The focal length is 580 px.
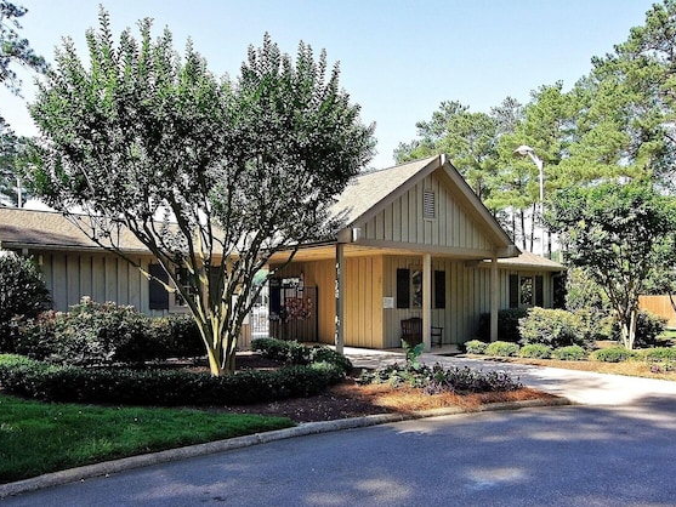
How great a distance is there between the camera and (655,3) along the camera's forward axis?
31217 millimetres

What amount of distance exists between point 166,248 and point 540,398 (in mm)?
6767

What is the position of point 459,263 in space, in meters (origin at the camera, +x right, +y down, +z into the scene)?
(3.95, 0.34, 19.23)

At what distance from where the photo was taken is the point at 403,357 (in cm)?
1478

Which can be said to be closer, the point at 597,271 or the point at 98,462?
the point at 98,462

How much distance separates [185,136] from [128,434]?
455 centimetres

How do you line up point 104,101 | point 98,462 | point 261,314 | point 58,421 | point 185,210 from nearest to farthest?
point 98,462, point 58,421, point 104,101, point 185,210, point 261,314

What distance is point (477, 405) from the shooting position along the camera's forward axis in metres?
8.98

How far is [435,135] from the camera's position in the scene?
48.9 meters

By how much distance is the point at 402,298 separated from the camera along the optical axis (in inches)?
680

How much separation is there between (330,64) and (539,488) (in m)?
7.18

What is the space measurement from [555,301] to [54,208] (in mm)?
19385

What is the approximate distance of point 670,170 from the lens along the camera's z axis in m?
34.7

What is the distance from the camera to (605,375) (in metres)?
12.5

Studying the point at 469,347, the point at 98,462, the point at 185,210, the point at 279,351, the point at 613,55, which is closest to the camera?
the point at 98,462

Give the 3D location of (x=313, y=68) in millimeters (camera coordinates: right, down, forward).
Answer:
(-401, -3041, 9601)

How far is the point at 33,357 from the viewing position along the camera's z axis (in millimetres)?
10932

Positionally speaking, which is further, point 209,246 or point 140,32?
point 209,246

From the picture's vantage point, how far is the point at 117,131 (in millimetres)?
8680

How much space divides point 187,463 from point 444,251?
36.7 ft

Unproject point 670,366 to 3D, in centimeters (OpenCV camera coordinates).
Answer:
(704, 240, 1264)

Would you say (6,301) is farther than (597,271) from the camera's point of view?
No

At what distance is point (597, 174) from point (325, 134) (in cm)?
2498
